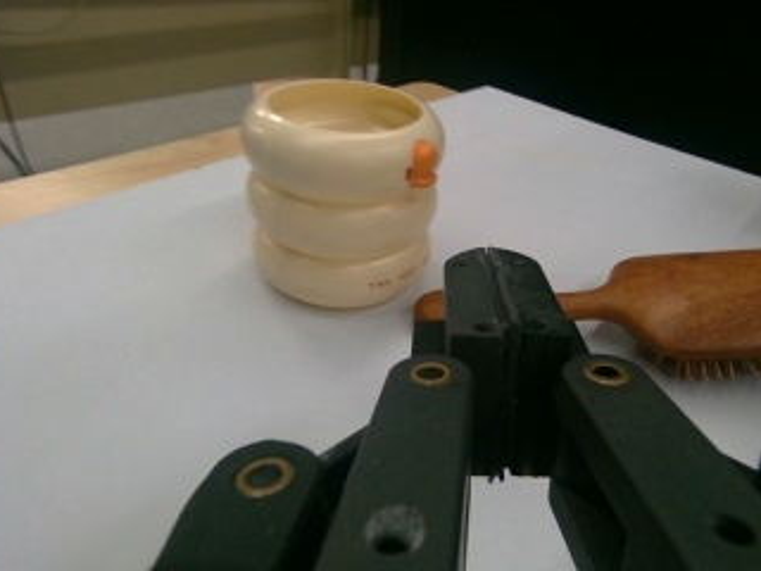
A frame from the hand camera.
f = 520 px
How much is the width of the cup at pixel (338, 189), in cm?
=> 9.6 cm.
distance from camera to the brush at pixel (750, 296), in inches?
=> 10.2 in.
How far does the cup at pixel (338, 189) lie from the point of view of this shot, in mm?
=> 237 mm.
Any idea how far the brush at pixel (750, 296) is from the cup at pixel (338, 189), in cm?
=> 21.1 cm.
